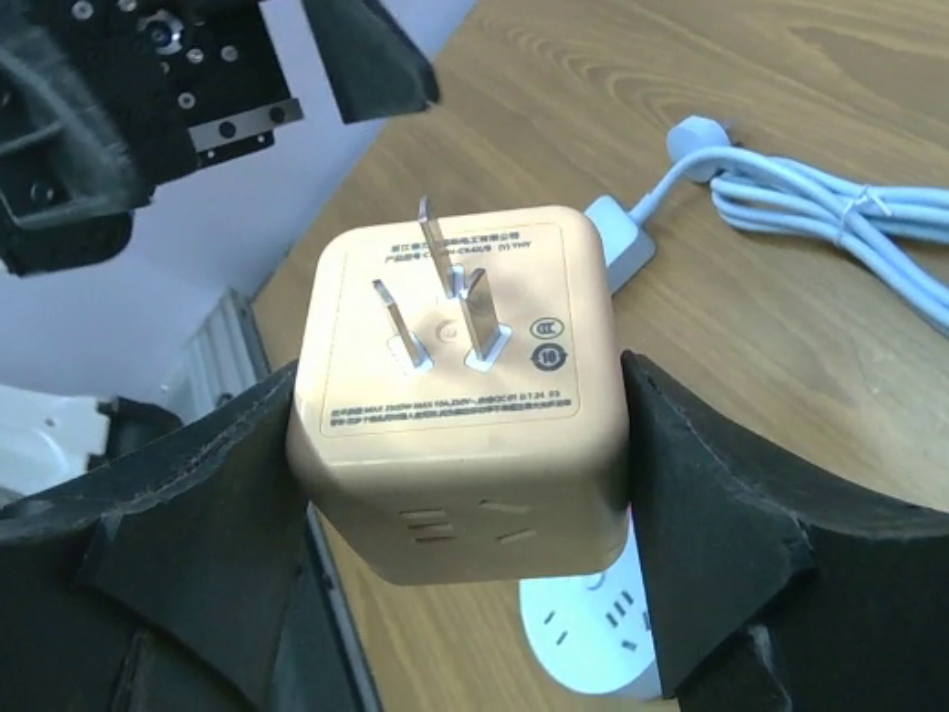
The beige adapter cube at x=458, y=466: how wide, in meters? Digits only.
0.052
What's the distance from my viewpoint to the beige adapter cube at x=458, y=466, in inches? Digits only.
4.2
